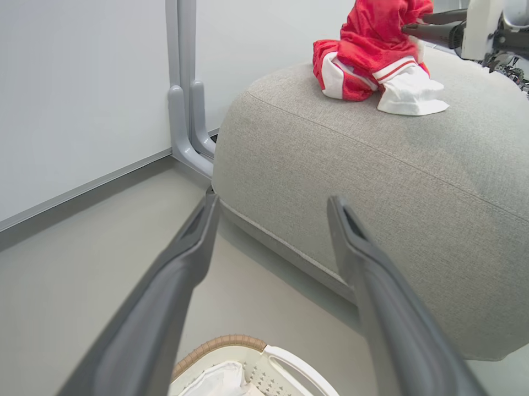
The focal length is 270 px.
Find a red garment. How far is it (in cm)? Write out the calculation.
Location: (374, 51)
Opposite edges: (314, 50), (417, 50)
Size in the image = 417 − 314 = 103 px
True size ≈ 15.0 cm
Distance from the camera = focal length × true size ÷ size in the image = 270 × 15.0 ÷ 103 = 39.3 cm
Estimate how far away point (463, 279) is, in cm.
33.6
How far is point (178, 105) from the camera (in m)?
0.67
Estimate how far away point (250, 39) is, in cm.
77.6
